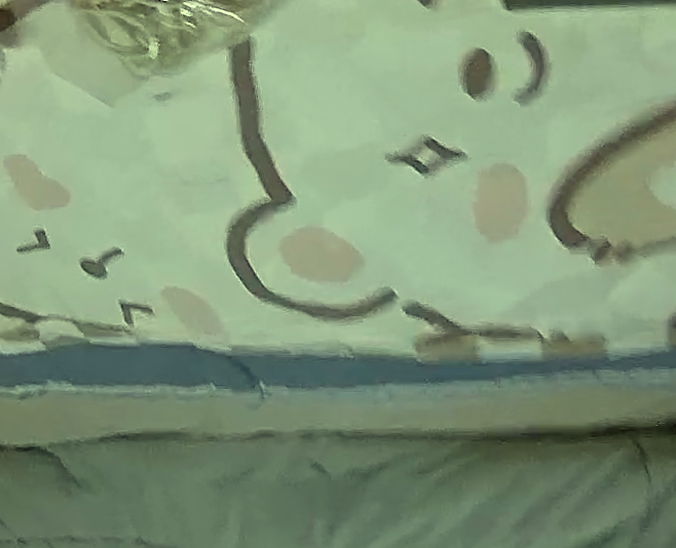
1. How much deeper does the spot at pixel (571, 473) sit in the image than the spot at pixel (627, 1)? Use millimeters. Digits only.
348
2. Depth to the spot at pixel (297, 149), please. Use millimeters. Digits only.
372
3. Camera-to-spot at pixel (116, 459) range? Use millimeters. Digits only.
692
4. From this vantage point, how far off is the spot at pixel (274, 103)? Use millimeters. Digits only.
351
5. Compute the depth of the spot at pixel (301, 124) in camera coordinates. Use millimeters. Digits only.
359
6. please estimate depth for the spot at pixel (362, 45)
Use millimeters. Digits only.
321
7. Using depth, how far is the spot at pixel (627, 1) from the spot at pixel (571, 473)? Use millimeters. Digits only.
442
